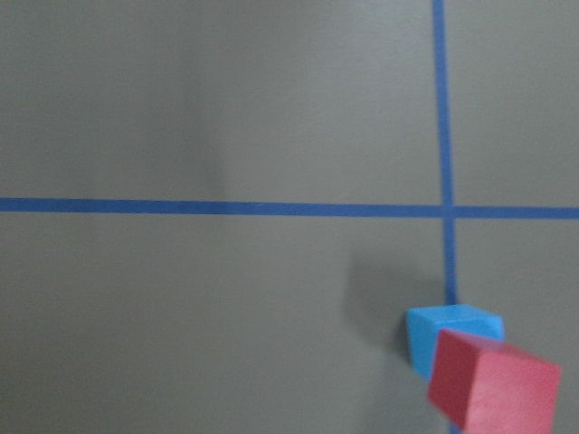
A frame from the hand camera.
Work out how far point (144,40) is from point (85,52). Answer in inches. Round it.
2

how far away is point (325,352) from the camera in this shot
Answer in inches. Round it.
13

Give me the depth of point (34,418). Answer in inches. Round it.
12

Tell me the distance from the viewpoint to point (85,52). Answer in inches. Round it.
13

How far away from the viewer does point (249,261) sit? Answer in inches. Round it.
13

Range to point (144,40)? Answer in inches. Round it.
13

Distance of point (403,283) from the lens? Answer in inches. Round it.
13

How far back from the lens is point (343,51)? Answer in inches. Round it.
13

